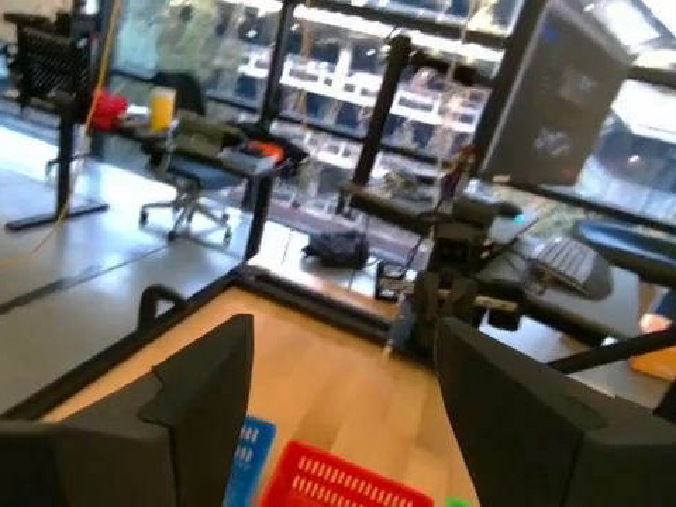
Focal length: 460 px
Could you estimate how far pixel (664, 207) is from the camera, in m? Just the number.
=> 3.116
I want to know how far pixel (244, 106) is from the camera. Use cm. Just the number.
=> 365.7
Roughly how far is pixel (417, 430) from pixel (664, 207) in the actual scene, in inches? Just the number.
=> 127.7
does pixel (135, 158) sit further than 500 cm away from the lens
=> nope
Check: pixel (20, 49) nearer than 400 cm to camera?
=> yep
